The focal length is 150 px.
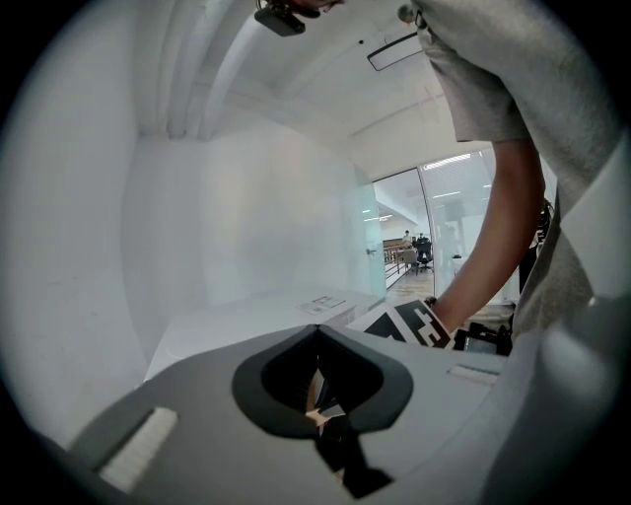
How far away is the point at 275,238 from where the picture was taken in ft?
3.346

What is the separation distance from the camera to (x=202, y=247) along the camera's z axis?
695 millimetres

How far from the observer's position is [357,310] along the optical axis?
0.941 feet

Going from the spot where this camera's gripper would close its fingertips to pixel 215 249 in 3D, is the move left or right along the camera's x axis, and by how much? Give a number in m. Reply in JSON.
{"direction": "left", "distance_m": 0.578}

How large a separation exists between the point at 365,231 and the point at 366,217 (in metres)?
0.216

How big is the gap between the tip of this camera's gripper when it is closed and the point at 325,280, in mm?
1251

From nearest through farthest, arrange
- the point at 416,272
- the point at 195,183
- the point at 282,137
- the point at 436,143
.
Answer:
1. the point at 195,183
2. the point at 282,137
3. the point at 436,143
4. the point at 416,272

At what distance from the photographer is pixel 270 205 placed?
1.002 m

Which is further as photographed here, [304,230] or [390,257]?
[390,257]

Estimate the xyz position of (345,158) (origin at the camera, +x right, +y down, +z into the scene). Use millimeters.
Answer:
(386, -1267, 1765)

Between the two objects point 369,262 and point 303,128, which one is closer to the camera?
point 303,128

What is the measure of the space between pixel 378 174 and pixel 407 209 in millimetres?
1855

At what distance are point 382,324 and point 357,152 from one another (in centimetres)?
263.9

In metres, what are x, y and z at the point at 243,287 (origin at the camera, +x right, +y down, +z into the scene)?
(-0.449, 0.210, 0.840)

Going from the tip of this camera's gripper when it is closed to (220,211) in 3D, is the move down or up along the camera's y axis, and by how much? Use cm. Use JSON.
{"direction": "up", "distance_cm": 29.7}

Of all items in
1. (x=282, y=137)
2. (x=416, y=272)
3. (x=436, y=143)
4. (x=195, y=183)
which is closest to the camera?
(x=195, y=183)

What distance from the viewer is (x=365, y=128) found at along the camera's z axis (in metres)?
1.914

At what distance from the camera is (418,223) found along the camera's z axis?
3418 millimetres

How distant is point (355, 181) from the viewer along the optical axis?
185.8 centimetres

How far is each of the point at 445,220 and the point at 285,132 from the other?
7.368 feet

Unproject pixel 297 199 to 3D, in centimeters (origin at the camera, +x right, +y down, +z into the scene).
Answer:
(-15.9, -43.8, 117.1)

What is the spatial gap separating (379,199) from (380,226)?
67.1 cm

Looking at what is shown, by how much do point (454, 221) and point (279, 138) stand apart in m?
2.351

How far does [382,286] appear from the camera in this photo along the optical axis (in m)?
2.190

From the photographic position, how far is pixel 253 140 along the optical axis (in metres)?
0.910

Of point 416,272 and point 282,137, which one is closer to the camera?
point 282,137

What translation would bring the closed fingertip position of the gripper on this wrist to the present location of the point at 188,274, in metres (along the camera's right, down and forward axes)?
(-0.678, 0.060, 0.524)
